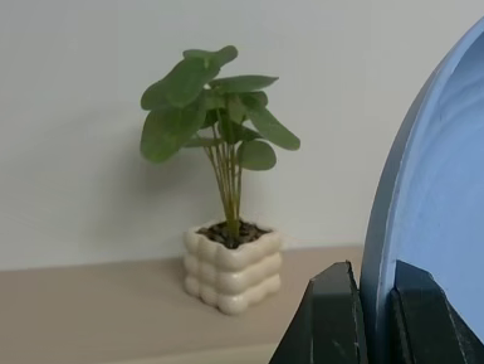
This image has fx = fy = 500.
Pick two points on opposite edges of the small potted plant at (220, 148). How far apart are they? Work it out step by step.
Actual span ≈ 26.9 cm
Edges: (189, 51), (268, 294)
Span in the image = sqrt((268 - 189)^2 + (294 - 51)^2) = 256 px
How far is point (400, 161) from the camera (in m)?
0.09
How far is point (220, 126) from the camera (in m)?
0.52
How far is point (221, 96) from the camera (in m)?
0.49
